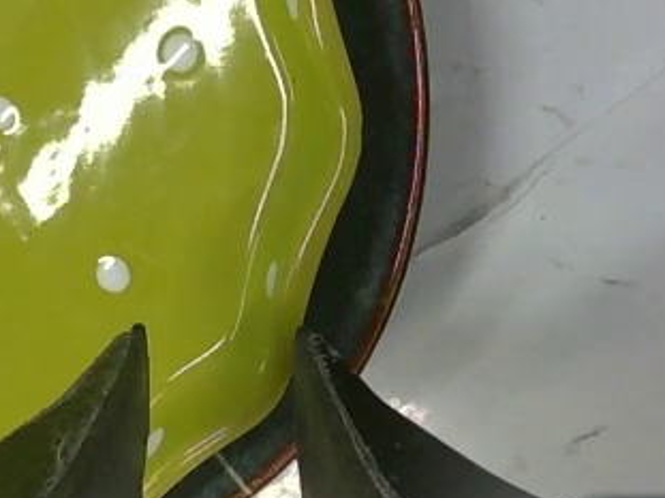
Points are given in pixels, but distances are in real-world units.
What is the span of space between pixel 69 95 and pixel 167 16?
1.09 inches

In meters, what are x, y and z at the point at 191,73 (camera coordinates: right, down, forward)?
(-0.028, -0.035, 0.163)

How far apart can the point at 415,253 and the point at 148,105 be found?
6.6 cm

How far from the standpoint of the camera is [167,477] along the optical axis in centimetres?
16.6

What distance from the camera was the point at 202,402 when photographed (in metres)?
0.168

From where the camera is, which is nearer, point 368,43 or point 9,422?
point 368,43

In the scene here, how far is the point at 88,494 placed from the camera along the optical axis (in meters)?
0.085

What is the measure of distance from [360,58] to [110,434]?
87 mm

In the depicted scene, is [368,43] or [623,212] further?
[623,212]

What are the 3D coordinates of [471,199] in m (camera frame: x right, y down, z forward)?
(0.029, -0.010, 0.182)

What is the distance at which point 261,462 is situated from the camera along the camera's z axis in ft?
0.570

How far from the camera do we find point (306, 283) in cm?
15.1

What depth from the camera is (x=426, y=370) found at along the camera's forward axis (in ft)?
0.625

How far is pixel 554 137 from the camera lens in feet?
0.578

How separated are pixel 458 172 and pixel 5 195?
99 millimetres

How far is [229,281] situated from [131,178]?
0.098ft

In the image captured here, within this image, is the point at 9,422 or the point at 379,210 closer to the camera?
the point at 379,210

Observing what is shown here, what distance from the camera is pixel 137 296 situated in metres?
0.174

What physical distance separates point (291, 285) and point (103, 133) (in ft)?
0.176

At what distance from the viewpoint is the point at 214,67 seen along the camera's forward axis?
6.37 inches

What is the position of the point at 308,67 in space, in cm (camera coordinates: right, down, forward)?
(-0.4, -3.2, 14.9)
